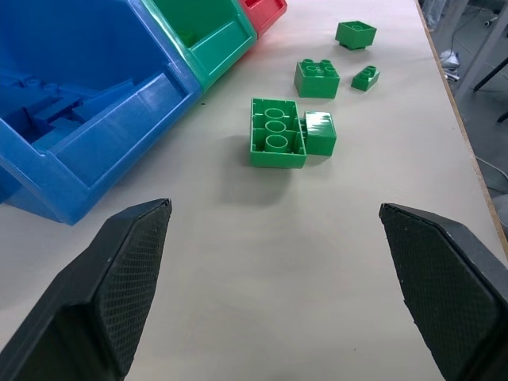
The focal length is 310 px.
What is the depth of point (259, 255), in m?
0.151
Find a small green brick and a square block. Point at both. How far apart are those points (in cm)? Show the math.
Small green brick: at (316, 78), depth ≈ 25.9 cm
Square block: at (278, 146), depth ≈ 19.0 cm
Offset across the image ≈ 7.6 cm
Depth offset = 25.9 − 19.0 = 6.9 cm
Distance = √(offset across the image² + depth offset²) = √(7.6² + 6.9²) = 10.3 cm
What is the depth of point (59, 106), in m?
0.207
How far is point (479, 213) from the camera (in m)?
0.179
